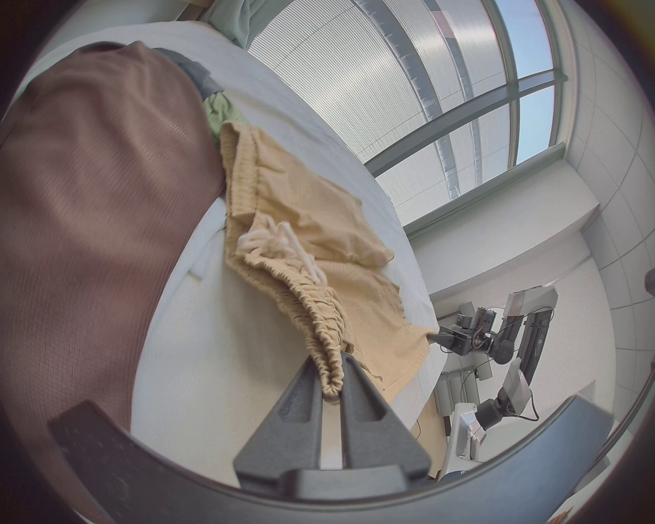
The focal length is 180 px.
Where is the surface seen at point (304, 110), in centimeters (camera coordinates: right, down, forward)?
(-10.1, -68.6, 63.9)

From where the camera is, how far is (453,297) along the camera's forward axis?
7.007 feet

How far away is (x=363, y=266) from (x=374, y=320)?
115mm

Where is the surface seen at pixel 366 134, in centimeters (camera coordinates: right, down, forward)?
(30.6, -98.8, 116.6)

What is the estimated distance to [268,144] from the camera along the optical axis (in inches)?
8.19

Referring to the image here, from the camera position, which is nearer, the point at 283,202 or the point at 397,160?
the point at 283,202

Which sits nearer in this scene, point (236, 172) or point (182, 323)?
point (182, 323)

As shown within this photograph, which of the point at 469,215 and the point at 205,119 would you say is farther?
the point at 469,215

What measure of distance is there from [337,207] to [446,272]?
1.982m

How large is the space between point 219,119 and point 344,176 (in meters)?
0.478

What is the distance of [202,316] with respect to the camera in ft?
0.384

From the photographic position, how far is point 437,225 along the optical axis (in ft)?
6.240

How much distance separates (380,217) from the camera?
783 mm

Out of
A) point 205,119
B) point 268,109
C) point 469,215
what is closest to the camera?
point 205,119

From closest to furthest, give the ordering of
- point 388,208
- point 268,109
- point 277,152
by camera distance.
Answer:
point 277,152
point 268,109
point 388,208

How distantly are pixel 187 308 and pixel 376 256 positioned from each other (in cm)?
36.5

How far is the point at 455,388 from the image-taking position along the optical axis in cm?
158.1

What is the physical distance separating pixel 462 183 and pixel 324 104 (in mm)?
1632

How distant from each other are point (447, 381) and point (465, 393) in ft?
0.977

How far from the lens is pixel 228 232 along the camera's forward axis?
0.157m

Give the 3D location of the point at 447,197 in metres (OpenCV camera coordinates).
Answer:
(1.371, -0.745, 1.715)

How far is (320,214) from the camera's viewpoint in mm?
279

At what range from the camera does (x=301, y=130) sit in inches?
17.48
